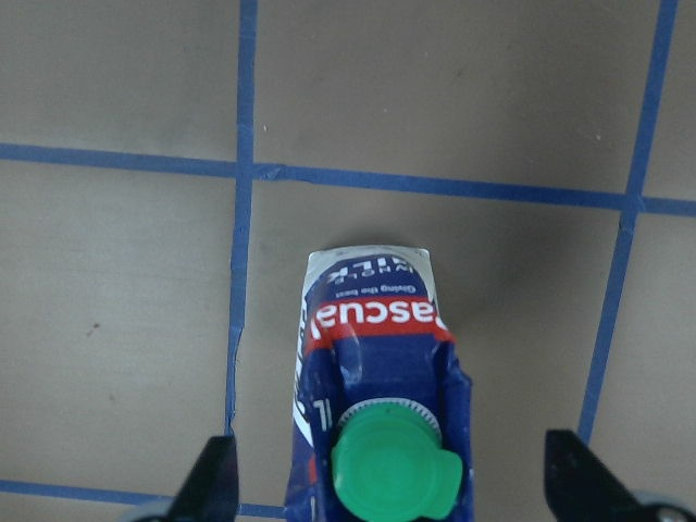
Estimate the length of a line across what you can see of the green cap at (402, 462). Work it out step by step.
Real size ≈ 3.5 cm
Endpoints: (332, 462), (461, 462)
Apparent size = 461 - 332 = 129 px
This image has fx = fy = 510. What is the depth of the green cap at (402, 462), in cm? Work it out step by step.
Distance from the camera = focal length * real size / apparent size = 510 * 3.5 / 129 = 13.8 cm
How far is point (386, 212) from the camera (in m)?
0.312
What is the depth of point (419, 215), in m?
0.312
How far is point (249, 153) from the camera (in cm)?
30.7
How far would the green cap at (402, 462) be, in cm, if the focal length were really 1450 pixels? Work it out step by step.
Distance from the camera = focal length * real size / apparent size = 1450 * 3.5 / 129 = 39.3 cm
